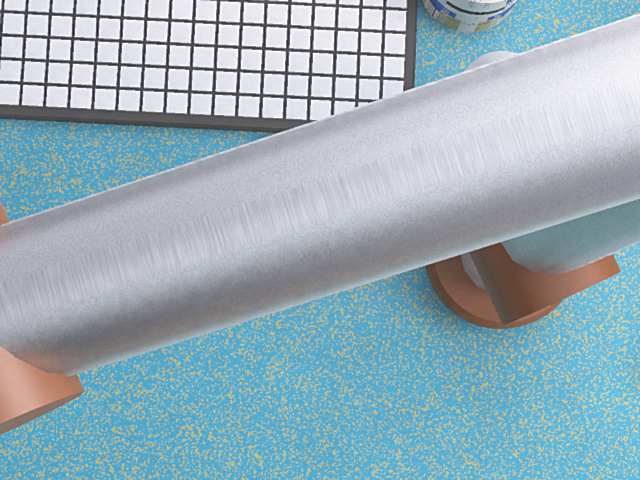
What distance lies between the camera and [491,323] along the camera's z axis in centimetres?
119.6

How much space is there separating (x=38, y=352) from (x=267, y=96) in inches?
24.70

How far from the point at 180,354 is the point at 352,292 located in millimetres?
145

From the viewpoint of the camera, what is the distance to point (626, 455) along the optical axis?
122.2 cm

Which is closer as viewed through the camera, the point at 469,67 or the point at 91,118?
the point at 469,67

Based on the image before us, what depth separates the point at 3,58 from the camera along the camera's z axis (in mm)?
1223

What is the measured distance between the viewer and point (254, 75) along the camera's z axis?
1225mm

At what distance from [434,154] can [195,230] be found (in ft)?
0.32

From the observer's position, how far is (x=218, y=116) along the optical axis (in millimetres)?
1224

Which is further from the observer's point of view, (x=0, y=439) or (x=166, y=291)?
(x=0, y=439)

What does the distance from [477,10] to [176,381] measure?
0.37 metres

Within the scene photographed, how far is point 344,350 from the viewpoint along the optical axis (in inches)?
48.14

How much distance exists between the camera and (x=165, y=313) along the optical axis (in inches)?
24.28

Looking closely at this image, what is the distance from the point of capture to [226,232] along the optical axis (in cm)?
60.4

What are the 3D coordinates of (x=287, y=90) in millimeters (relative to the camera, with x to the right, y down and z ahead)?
(-26, -119, 1228)

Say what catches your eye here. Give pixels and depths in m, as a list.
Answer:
- keyboard (202, 60): 1.225 m

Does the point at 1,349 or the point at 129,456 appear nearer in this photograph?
the point at 1,349

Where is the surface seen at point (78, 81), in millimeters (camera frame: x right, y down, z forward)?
(-191, -126, 1220)
